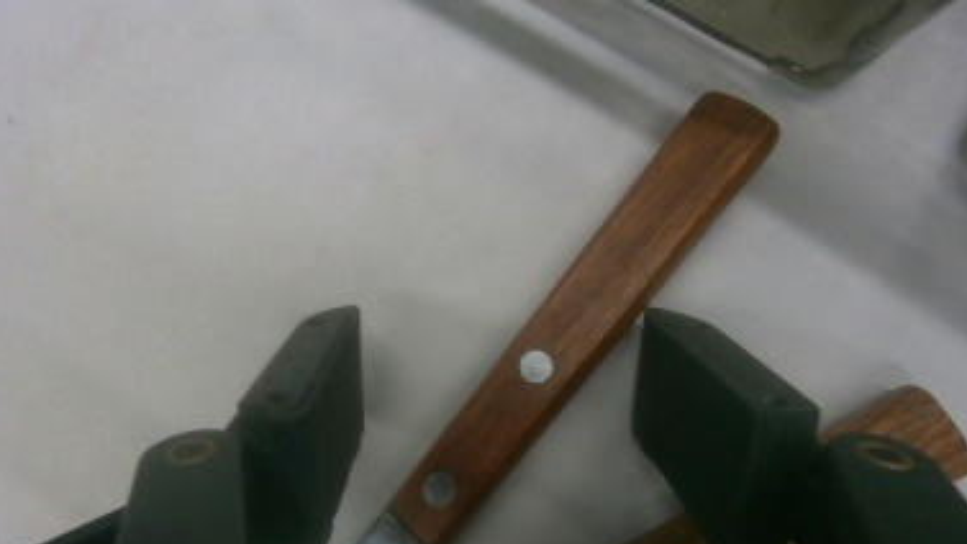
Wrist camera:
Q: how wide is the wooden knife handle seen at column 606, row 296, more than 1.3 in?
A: No
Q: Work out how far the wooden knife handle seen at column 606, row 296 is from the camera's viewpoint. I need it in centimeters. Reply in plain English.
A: The distance between the lens and the wooden knife handle seen at column 606, row 296 is 9.9 cm.
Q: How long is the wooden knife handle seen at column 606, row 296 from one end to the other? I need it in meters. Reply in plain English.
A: The true length of the wooden knife handle seen at column 606, row 296, not its pixel size, is 0.098 m.
